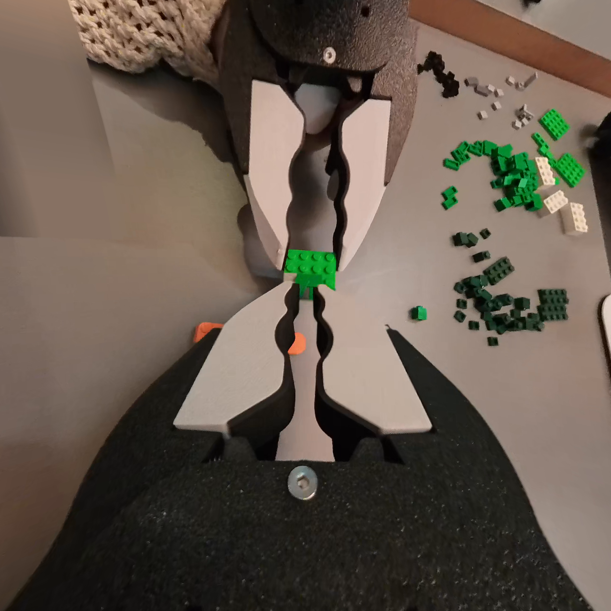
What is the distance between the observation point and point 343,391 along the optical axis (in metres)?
0.072

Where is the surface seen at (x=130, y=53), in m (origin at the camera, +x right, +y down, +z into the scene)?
(-0.117, -0.168, 0.171)

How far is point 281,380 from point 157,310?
0.433ft

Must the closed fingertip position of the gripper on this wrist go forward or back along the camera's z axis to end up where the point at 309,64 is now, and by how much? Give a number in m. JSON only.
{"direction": "back", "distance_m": 0.023}

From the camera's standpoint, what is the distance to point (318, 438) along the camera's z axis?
17.8 cm

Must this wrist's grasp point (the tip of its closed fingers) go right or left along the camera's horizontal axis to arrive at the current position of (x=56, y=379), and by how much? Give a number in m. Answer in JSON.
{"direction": "left", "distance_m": 0.145}

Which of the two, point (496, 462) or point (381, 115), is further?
point (381, 115)

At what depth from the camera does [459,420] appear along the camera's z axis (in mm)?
65

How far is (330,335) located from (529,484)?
251 mm

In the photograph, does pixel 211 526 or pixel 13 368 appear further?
pixel 13 368

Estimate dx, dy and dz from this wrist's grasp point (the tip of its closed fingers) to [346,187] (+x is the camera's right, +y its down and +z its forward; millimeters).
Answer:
(23, -56, 0)

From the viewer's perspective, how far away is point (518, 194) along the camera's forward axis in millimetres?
259

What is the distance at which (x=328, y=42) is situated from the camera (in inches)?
4.63

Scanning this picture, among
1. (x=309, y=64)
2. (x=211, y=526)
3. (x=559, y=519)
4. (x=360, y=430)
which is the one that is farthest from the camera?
(x=559, y=519)

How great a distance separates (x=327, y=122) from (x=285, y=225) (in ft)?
0.235

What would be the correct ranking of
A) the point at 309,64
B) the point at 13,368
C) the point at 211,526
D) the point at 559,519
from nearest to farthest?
1. the point at 211,526
2. the point at 309,64
3. the point at 13,368
4. the point at 559,519

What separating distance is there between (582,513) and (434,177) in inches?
12.66

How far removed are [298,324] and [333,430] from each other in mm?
120

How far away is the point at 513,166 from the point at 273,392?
33.0 centimetres

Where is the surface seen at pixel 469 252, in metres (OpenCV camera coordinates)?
(0.155, -0.050, 0.242)

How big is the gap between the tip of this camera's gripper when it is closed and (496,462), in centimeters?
10.6

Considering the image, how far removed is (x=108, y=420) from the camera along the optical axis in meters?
0.152

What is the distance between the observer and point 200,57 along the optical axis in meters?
0.164

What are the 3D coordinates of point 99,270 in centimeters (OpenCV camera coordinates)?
(-13.3, -2.2, 16.5)

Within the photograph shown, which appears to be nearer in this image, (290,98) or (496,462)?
(496,462)

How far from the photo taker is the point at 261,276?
190 mm

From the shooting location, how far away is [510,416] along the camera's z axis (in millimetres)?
219
